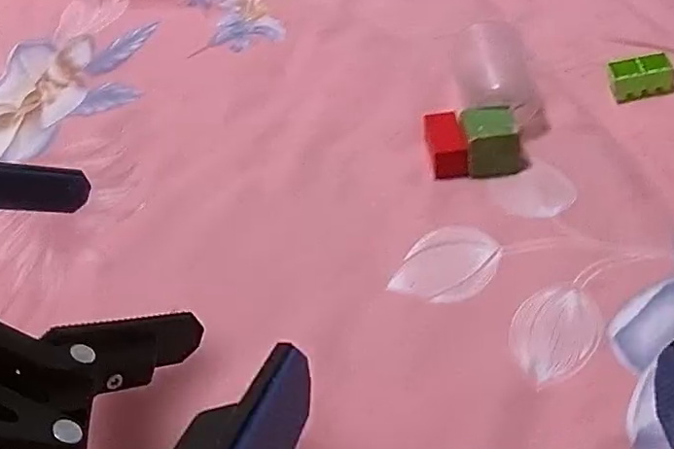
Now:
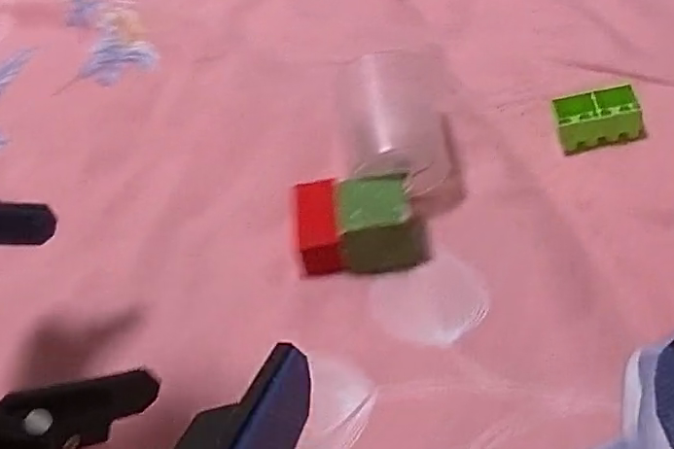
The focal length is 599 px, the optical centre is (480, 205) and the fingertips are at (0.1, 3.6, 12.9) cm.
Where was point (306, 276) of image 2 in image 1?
[438, 179]
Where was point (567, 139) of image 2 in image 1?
[619, 92]
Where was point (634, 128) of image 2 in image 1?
[668, 84]
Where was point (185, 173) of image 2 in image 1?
[325, 112]
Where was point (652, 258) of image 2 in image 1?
out of view
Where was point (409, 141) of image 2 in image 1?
[512, 84]
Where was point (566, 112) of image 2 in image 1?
[618, 71]
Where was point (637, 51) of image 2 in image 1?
[667, 32]
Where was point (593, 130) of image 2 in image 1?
[638, 84]
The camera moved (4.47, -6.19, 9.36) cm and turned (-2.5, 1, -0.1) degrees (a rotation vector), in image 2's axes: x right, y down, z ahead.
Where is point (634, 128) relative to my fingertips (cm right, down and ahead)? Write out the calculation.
In image 1: (668, 84)
Lens distortion: too large to triangulate
Depth by eye ≈ 29.3 cm
Right of the camera ≈ 7.8 cm
Down from the camera ≈ -3.9 cm
Offset = (right, down, depth) - fingertips = (7.8, -3.9, 29.3) - (0.1, 3.6, 12.9) = (7.7, -7.5, 16.4) cm
Between the fingers? no
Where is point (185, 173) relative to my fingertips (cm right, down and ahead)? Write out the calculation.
In image 1: (325, 112)
Lens distortion: too large to triangulate
Depth by eye ≈ 28.2 cm
Right of the camera ≈ -15.3 cm
Down from the camera ≈ -1.6 cm
Offset = (right, down, depth) - fingertips = (-15.3, -1.6, 28.2) - (0.1, 3.6, 12.9) = (-15.4, -5.2, 15.3) cm
Between the fingers? no
